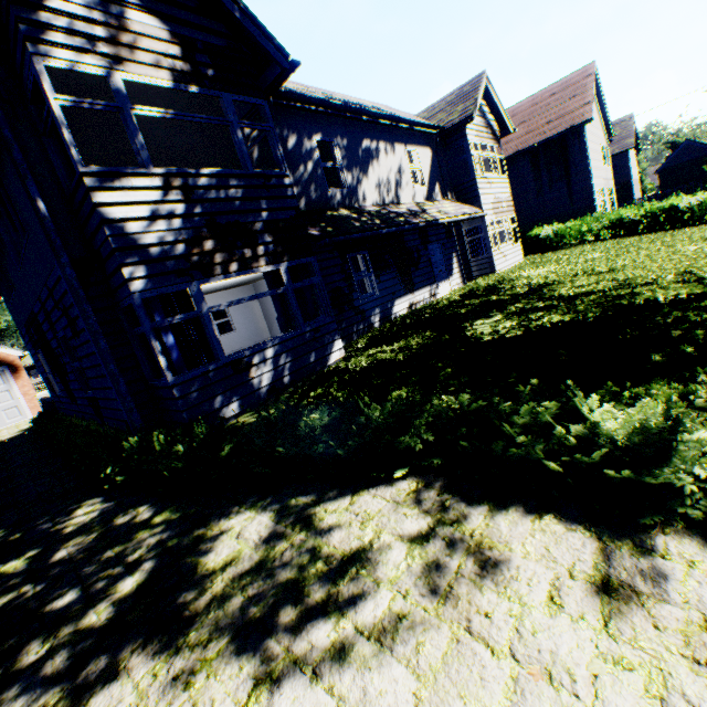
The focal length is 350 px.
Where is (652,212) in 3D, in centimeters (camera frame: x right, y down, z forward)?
(1605, -756, 1898)

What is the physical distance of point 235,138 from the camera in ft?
24.0

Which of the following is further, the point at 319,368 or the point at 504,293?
the point at 504,293

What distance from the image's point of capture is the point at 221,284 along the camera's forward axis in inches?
595

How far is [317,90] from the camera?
16625 millimetres

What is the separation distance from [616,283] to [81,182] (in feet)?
40.0

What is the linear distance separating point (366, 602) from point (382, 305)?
10.1 meters

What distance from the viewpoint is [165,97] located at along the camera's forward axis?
13.5 m

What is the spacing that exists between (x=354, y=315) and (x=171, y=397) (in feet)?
20.1

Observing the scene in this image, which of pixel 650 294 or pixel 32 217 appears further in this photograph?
pixel 650 294

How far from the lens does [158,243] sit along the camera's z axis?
19.9 ft

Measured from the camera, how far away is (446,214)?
13.5m

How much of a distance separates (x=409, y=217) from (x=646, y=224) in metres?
16.1

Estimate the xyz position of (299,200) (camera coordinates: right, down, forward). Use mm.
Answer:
(-1494, -4267, 9859)

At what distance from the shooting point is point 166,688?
2.41m

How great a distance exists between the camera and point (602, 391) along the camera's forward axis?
4.04 meters

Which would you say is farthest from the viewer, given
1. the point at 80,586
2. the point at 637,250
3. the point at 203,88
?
the point at 637,250

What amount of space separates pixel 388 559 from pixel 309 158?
34.3 ft

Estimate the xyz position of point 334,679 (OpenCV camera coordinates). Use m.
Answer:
(-0.12, 2.06, 2.23)

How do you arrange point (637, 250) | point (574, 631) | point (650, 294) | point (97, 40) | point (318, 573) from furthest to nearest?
point (637, 250), point (650, 294), point (97, 40), point (318, 573), point (574, 631)

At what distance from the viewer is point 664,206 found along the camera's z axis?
18.6 meters

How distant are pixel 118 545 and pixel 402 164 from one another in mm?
14276

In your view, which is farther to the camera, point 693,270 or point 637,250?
point 637,250
